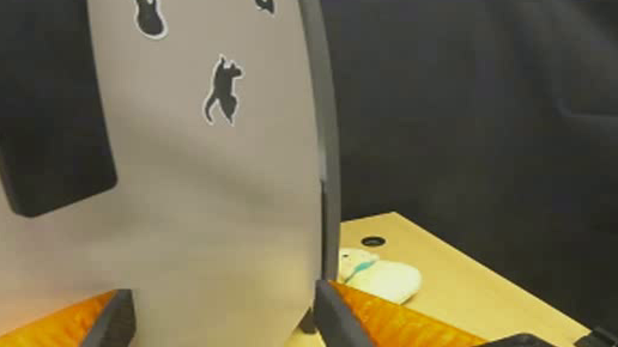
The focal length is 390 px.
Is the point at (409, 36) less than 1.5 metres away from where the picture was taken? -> yes
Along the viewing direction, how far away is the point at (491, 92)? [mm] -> 1003 millimetres or so.
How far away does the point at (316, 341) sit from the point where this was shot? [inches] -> Estimated at 21.0 inches.
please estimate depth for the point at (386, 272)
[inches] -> 25.1 inches from the camera.
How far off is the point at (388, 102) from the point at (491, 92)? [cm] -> Roughly 32.1 centimetres in a straight line.
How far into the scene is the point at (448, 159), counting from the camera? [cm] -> About 104.7 centimetres.
